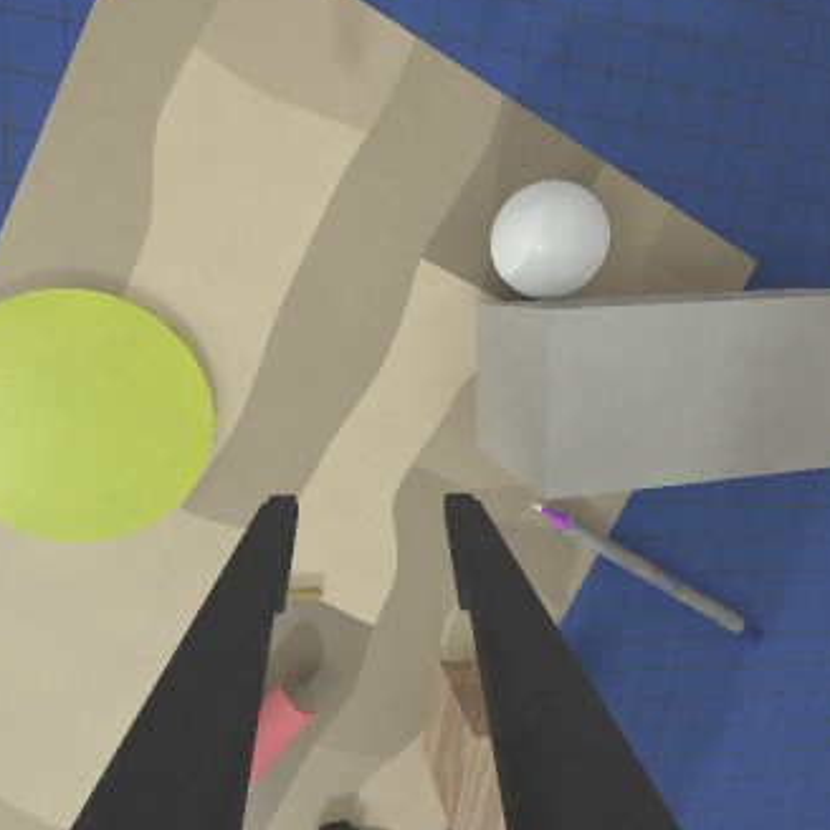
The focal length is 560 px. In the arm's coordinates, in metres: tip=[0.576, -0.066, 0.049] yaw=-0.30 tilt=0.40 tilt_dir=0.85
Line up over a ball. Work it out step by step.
Ball: at (550, 239)
Going straight down, the gripper lands at: (334, 424)
Offset right in the image ~ 0.066 m
Offset up in the image ~ 0.067 m
Image right, in the arm's axes = (cos(yaw), sin(yaw)) = (cos(-0.30), sin(-0.30)) = (0.955, -0.296)
Image up, in the arm's axes = (-sin(yaw), cos(yaw)) = (0.296, 0.955)
Move = offset right * image right + offset up * image up = 0.066 * (0.955, -0.296) + 0.067 * (0.296, 0.955) = (0.083, 0.044) m
New position = tip + move = (0.576, -0.066) + (0.083, 0.044) = (0.659, -0.022) m
Length of the move = sqrt(0.083**2 + 0.044**2) = 0.094 m
Lined up before moving (within 0.02 m)? 0.094 >= 0.02, so no
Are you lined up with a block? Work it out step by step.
Block: at (704, 385)
Going straight down, the gripper lands at: (334, 424)
Offset right in the image ~ 0.110 m
Offset up in the image ~ 0.021 m
Image right, in the arm's axes = (cos(yaw), sin(yaw)) = (cos(-0.30), sin(-0.30)) = (0.955, -0.296)
Image up, in the arm's axes = (-sin(yaw), cos(yaw)) = (0.296, 0.955)
Move = offset right * image right + offset up * image up = 0.110 * (0.955, -0.296) + 0.021 * (0.296, 0.955) = (0.111, -0.013) m
New position = tip + move = (0.576, -0.066) + (0.111, -0.013) = (0.687, -0.079) m
Length of the move = sqrt(0.111**2 + (-0.013)**2) = 0.112 m
Lined up (within 0.02 m)? 0.112 >= 0.02, so no
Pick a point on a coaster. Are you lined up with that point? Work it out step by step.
Coaster: at (72, 416)
Going straight down, the gripper lands at: (334, 424)
Offset right in the image ~ -0.092 m
Offset up in the image ~ 0.008 m
Image right, in the arm's axes = (cos(yaw), sin(yaw)) = (cos(-0.30), sin(-0.30)) = (0.955, -0.296)
Image up, in the arm's axes = (-sin(yaw), cos(yaw)) = (0.296, 0.955)
Move = offset right * image right + offset up * image up = -0.092 * (0.955, -0.296) + 0.008 * (0.296, 0.955) = (-0.085, 0.035) m
New position = tip + move = (0.576, -0.066) + (-0.085, 0.035) = (0.491, -0.031) m
Length of the move = sqrt((-0.085)**2 + 0.035**2) = 0.092 m
Lined up (within 0.02 m)? 0.092 >= 0.02, so no
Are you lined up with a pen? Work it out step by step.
Pen: at (651, 573)
Going straight down, the gripper lands at: (334, 424)
Offset right in the image ~ 0.139 m
Offset up in the image ~ -0.073 m
Image right, in the arm's axes = (cos(yaw), sin(yaw)) = (cos(-0.30), sin(-0.30)) = (0.955, -0.296)
Image up, in the arm's axes = (-sin(yaw), cos(yaw)) = (0.296, 0.955)
Move = offset right * image right + offset up * image up = 0.139 * (0.955, -0.296) + (-0.073) * (0.296, 0.955) = (0.111, -0.111) m
New position = tip + move = (0.576, -0.066) + (0.111, -0.111) = (0.687, -0.177) m
Length of the move = sqrt(0.111**2 + (-0.111)**2) = 0.157 m
Lined up (within 0.02 m)? 0.157 >= 0.02, so no
